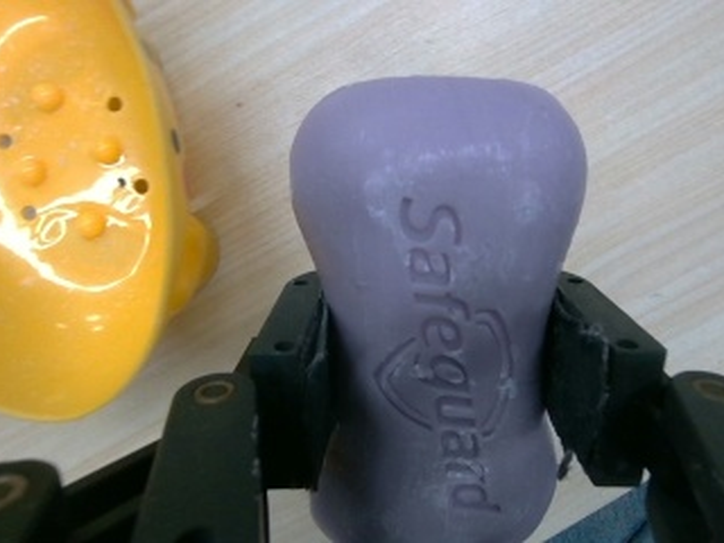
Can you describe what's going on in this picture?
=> A black gripper is holding a purple bar of Safeguard soap above a light wood-grain surface, with a shiny yellow dish off to the left.
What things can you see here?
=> I can see a purple bar of soap, a yellow dish with holes and bumps, black gripper jaws, a light wood-grain surface and a bit of something blue in the bottom right corner.
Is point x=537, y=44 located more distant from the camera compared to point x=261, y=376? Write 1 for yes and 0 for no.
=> 1
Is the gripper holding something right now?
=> Yes, it is.
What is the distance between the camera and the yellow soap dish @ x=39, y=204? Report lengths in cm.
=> 14.0 cm
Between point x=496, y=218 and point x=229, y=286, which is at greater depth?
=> point x=229, y=286
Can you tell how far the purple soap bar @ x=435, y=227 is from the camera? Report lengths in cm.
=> 6.9 cm
